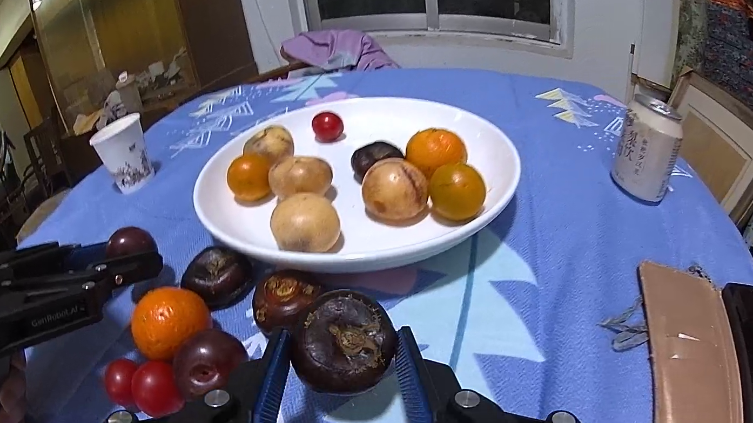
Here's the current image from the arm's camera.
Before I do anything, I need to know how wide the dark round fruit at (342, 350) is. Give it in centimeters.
3.5 centimeters or so.
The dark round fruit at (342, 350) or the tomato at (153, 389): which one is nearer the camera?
Should be the dark round fruit.
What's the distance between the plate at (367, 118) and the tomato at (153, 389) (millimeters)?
approx 316 millimeters
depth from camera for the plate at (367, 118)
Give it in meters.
Its depth is about 0.338 meters.
